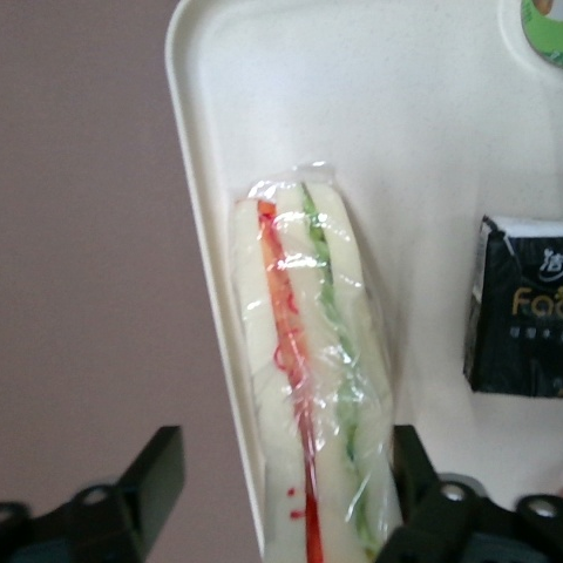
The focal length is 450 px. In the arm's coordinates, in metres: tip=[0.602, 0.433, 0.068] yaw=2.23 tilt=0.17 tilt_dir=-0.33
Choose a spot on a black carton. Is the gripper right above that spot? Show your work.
Black carton: pixel (545, 307)
Where the gripper would land: (291, 437)
Gap right in the picture ≈ 0.094 m
Gap up in the picture ≈ 0.036 m
Picture right, in the arm's axes = (cos(yaw), sin(yaw)) = (cos(2.23), sin(2.23)) = (-0.612, 0.790)
Picture up, in the arm's axes = (-sin(yaw), cos(yaw)) = (-0.790, -0.612)
Move = gap right * picture right + gap up * picture up = 0.094 * (-0.612, 0.790) + 0.036 * (-0.790, -0.612) = (-0.086, 0.052) m
Goal = tip + move = (0.602, 0.433) + (-0.086, 0.052) = (0.516, 0.485) m
Distance to move = sqrt((-0.086)^2 + 0.052^2) = 0.100 m
Lined up (within 0.02 m)? 0.100 >= 0.02, so no
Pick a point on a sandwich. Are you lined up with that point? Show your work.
Sandwich: pixel (311, 375)
Where the gripper would land: (291, 437)
Gap right in the picture ≈ 0.008 m
Gap up in the picture ≈ 0.025 m
Picture right, in the arm's axes = (cos(yaw), sin(yaw)) = (cos(2.23), sin(2.23)) = (-0.612, 0.790)
Picture up, in the arm's axes = (-sin(yaw), cos(yaw)) = (-0.790, -0.612)
Move = gap right * picture right + gap up * picture up = 0.008 * (-0.612, 0.790) + 0.025 * (-0.790, -0.612) = (-0.025, -0.009) m
Goal = tip + move = (0.602, 0.433) + (-0.025, -0.009) = (0.577, 0.424) m
Distance to move = sqrt((-0.025)^2 + (-0.009)^2) = 0.027 m
Lined up (within 0.02 m)? 0.027 >= 0.02, so no
